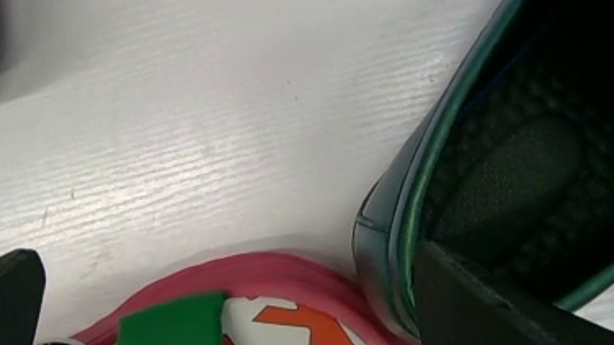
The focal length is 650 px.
tcp to the green loafer at 606,100 along the approach axis, how far
Answer in a sentence.
Along where the gripper points, the separation between its tips and the green loafer at 606,100 is 86 millimeters.
how much left or right till im lined up with the green loafer at 606,100
Answer in a sentence.
The off-center distance of the green loafer at 606,100 from the gripper centerline is 133 millimeters to the right.
